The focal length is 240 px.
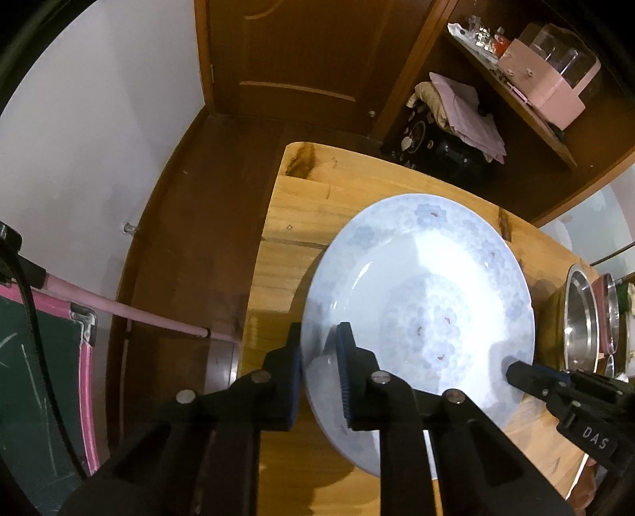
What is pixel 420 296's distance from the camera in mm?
145

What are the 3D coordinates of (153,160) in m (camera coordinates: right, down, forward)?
(-0.605, -0.404, 0.695)

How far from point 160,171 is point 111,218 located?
32.1cm

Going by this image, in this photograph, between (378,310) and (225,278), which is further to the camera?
(225,278)

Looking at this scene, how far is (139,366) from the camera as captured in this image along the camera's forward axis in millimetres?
634

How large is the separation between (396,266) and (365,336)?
0.047 meters

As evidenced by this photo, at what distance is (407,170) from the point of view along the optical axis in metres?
0.186

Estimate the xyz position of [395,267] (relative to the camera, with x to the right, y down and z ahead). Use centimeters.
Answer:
(4.9, -0.1, 14.4)

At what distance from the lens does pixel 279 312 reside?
5.31 inches

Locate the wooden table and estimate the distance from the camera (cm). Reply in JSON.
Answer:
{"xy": [302, 206], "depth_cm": 15.7}

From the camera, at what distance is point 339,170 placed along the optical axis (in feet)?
0.562

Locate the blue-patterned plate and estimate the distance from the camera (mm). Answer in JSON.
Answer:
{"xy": [429, 286], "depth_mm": 148}

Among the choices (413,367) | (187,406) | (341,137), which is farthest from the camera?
(341,137)

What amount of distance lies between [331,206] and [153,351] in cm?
81.8

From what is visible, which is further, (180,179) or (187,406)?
(180,179)

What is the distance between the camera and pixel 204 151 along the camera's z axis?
3.023ft

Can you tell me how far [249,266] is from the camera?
2.666 ft

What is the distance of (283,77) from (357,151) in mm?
494

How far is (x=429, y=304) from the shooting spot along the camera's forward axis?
144mm
